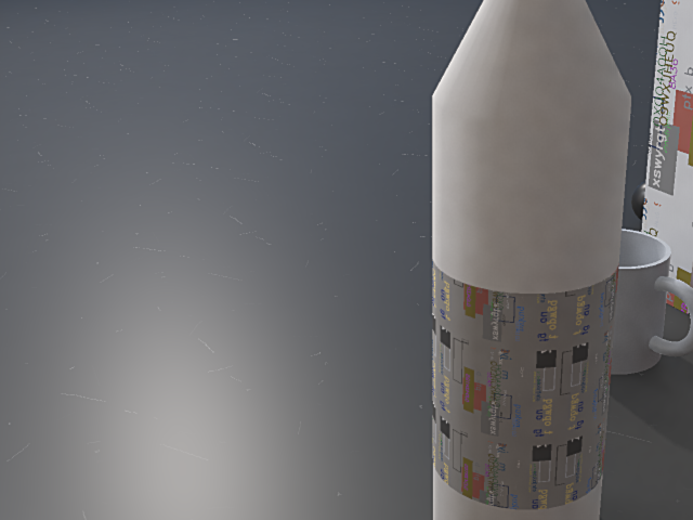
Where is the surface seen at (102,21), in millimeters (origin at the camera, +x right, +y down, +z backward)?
(-537, -526, -2185)

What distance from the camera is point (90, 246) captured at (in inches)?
36.74

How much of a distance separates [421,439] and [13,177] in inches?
28.10

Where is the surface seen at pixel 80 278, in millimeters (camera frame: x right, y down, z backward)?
(-231, 16, -863)

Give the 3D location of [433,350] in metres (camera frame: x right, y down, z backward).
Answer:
(0.043, 0.045, -0.493)

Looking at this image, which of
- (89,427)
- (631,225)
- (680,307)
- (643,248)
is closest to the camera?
(89,427)

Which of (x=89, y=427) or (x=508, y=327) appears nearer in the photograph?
(x=508, y=327)

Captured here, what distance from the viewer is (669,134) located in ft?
2.415

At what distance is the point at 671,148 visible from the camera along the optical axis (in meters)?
0.737

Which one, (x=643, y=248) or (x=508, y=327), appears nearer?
(x=508, y=327)

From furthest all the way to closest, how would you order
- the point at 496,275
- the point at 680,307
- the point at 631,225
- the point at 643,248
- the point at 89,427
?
the point at 631,225 > the point at 680,307 > the point at 643,248 > the point at 89,427 > the point at 496,275

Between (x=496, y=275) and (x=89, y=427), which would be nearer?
(x=496, y=275)

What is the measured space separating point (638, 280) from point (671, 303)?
136mm

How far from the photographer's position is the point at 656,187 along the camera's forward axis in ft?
2.494

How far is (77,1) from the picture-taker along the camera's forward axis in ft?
8.166

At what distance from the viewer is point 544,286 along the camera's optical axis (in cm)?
43.5

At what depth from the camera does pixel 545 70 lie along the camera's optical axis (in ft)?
1.339

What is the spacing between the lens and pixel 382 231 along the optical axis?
94.3 centimetres

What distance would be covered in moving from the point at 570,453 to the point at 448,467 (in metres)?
0.061

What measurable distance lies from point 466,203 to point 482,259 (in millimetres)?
26

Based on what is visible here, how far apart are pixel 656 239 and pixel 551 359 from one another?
27.8cm

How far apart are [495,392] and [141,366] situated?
1.090ft

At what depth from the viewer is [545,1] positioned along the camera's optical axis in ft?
1.348
